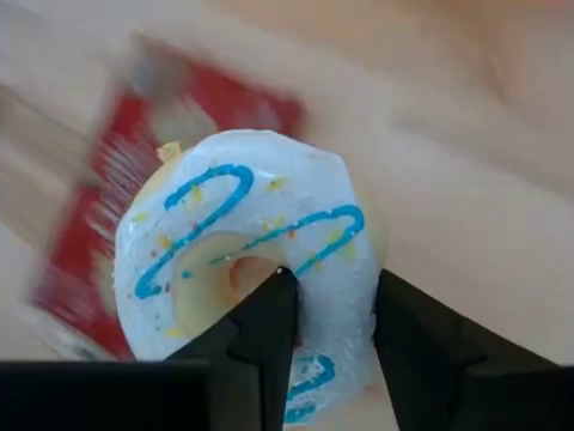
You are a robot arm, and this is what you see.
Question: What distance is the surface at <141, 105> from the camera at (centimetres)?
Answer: Approximately 20.5cm

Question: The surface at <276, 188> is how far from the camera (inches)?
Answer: Approximately 3.7in

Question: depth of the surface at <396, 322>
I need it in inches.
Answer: Approximately 3.2in

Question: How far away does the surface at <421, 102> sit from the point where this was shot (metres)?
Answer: Approximately 0.178m

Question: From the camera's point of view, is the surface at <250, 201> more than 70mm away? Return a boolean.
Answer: True

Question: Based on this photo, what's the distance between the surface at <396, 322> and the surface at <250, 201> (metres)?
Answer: Approximately 0.044m

